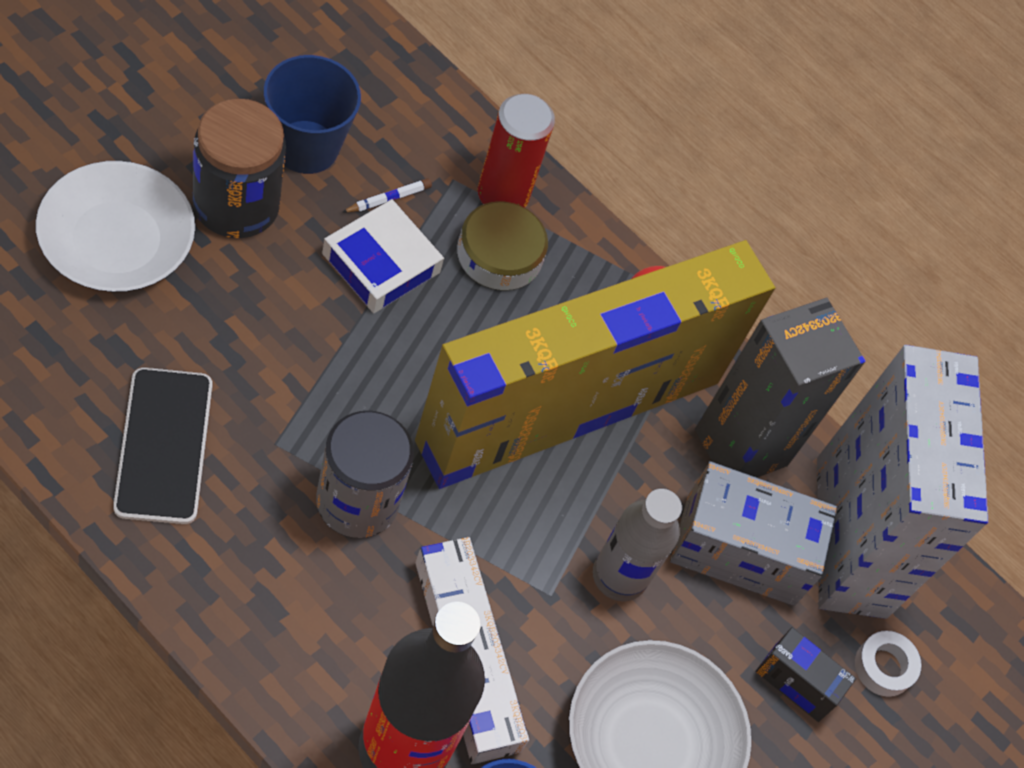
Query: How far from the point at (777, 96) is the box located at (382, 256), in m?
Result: 1.26 metres.
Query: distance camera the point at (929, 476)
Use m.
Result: 1.36 metres.
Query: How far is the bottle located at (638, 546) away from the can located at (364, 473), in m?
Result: 0.24 metres.
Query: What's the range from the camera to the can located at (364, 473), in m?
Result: 1.40 metres.
